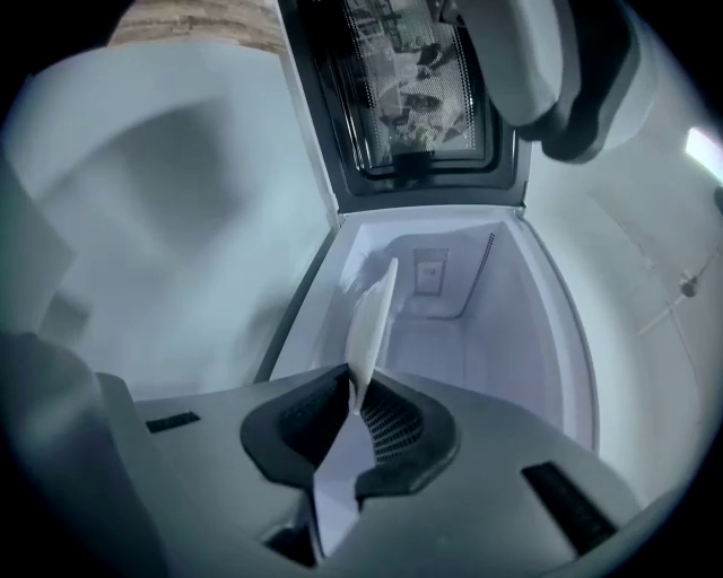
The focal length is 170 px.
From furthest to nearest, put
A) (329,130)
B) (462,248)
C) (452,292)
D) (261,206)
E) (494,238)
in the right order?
(452,292) > (462,248) > (494,238) > (329,130) > (261,206)

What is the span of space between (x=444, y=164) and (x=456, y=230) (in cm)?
8.4

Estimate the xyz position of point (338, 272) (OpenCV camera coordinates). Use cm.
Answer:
(-2.3, -1.3, 18.7)

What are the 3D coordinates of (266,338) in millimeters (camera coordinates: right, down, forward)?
(-85, 49, 141)

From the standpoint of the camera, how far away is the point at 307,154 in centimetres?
17.5

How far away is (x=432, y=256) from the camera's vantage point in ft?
0.885

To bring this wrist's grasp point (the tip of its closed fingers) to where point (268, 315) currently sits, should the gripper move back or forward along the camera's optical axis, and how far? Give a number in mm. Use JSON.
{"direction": "forward", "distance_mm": 38}

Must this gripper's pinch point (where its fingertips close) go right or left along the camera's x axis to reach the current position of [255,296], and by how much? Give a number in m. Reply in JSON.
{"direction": "left", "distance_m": 0.080}

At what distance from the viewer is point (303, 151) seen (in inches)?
6.60

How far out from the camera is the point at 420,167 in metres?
0.174

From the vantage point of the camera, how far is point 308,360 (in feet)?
0.446

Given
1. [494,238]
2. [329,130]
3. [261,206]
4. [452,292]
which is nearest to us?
[261,206]

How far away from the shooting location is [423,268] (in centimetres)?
30.3

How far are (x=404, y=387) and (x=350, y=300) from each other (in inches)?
5.31

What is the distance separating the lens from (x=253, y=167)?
115mm

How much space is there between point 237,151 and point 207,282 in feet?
0.342

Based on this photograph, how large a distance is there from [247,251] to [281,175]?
86 millimetres

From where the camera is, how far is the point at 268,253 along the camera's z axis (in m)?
0.142

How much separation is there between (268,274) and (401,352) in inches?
13.30

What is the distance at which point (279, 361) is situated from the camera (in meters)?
0.139

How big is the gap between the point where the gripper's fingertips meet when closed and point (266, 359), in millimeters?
88

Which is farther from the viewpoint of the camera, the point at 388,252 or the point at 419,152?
the point at 388,252

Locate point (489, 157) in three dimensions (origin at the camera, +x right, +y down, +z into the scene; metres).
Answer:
(0.146, -0.142, 0.137)

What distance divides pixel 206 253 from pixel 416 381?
150 mm

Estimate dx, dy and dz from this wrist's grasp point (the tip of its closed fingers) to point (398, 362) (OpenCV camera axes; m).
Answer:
(0.096, 0.127, 0.257)

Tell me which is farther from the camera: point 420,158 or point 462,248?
point 462,248

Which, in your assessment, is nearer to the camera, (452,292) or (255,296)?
(255,296)
